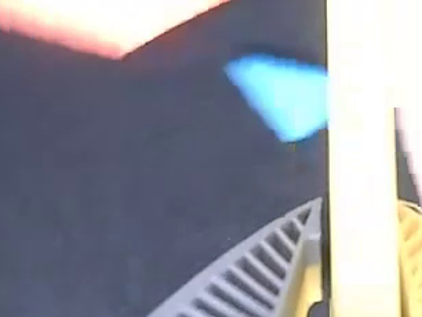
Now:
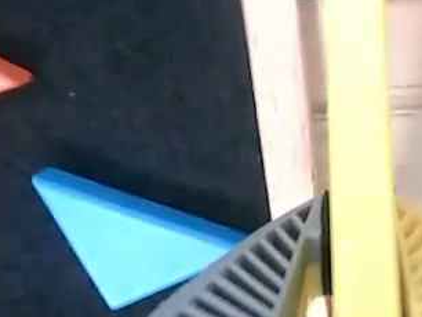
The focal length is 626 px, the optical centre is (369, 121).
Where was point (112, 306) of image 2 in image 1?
[292, 141]
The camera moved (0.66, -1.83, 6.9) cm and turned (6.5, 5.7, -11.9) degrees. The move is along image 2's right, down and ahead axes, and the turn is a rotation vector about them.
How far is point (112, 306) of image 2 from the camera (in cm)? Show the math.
Match in image 1: (292, 141)
Lens distortion: small
With the camera's turn undone = (292, 141) rotated by (-6.5, -5.7, 11.9) degrees = (217, 190)
Disparity in y = 190 - 306 = -116 px
Pixels from centre = 190 - 121 = 69 px
Depth = (focal length * move down - pixels from centre * move ahead) / disparity = (626 * (-1.83) - 69 * 6.9) / (-116) = (-1145.58 - 476.1) / (-116) = -1621.68 / (-116) = 14.0 cm
